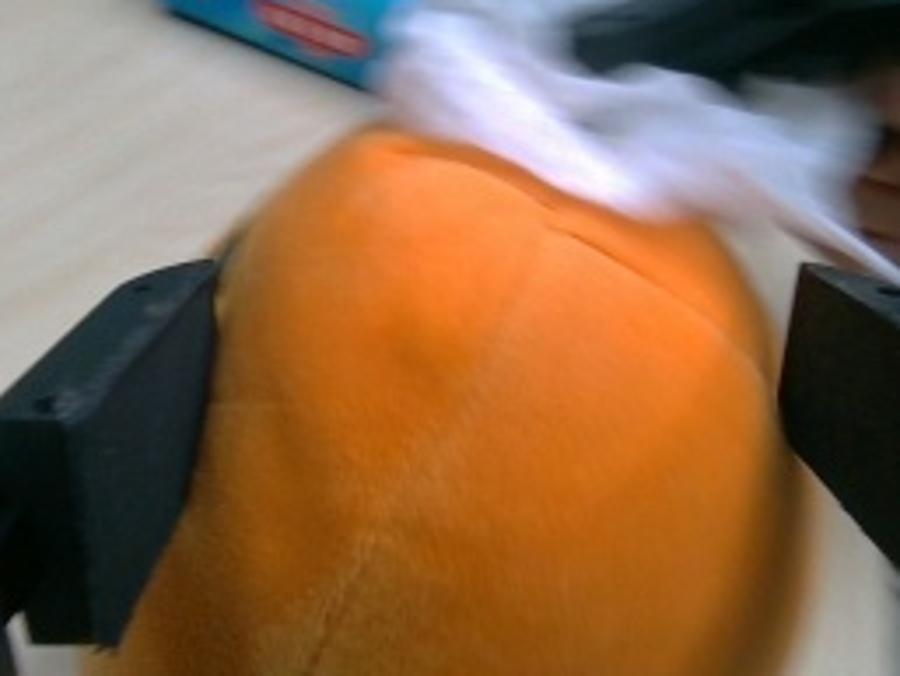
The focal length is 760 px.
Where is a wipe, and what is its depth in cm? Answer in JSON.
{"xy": [569, 99], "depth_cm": 11.1}
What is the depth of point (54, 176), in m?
0.277
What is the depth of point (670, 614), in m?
0.087
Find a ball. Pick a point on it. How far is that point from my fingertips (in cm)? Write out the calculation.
Where the fingertips would meet: at (498, 306), depth ~ 11.4 cm
Ball: at (481, 432), depth ~ 7.8 cm
Forward = object depth - fingertip depth = 7.8 - 11.4 = -3.6 cm
Right of the fingertips ~ -0.5 cm
Down from the fingertips ~ 1.1 cm
Total distance = sqrt(forward**2 + right**2 + down**2) = sqrt((-3.6)**2 + (-0.5)**2 + 1.1**2) = 3.8 cm
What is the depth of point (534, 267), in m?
0.100
